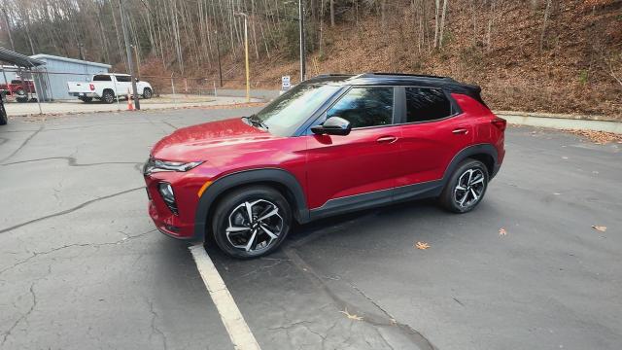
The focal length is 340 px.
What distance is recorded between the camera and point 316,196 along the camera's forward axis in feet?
10.8

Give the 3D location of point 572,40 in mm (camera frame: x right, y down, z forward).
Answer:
(10841, -5571, 14242)

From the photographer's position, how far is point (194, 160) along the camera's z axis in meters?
2.86

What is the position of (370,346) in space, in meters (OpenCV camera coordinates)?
(0.39, 1.11, 2.23)

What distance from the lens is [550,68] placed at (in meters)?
14.0

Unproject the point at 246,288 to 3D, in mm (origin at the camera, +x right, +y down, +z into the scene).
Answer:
(-526, 922, 2801)

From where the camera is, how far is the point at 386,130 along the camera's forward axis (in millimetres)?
3543

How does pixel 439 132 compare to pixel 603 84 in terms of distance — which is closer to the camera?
pixel 439 132

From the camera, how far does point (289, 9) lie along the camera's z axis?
3991cm

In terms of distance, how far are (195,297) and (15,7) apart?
293 feet

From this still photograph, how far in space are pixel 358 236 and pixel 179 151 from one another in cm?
197

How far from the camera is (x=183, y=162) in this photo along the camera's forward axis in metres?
2.86

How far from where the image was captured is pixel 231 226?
3.06 metres

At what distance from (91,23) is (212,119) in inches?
2738

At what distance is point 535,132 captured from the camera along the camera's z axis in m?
10.7

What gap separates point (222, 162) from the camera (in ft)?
9.43

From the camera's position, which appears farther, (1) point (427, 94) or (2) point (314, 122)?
(1) point (427, 94)

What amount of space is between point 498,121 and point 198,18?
5834 cm

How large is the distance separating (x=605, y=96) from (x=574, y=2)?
700 centimetres

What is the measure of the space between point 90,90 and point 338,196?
2496 cm

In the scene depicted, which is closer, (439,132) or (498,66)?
(439,132)

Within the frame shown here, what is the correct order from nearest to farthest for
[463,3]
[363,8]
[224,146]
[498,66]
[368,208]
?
[224,146], [368,208], [498,66], [463,3], [363,8]

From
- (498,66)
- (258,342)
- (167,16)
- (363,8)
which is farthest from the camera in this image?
(167,16)
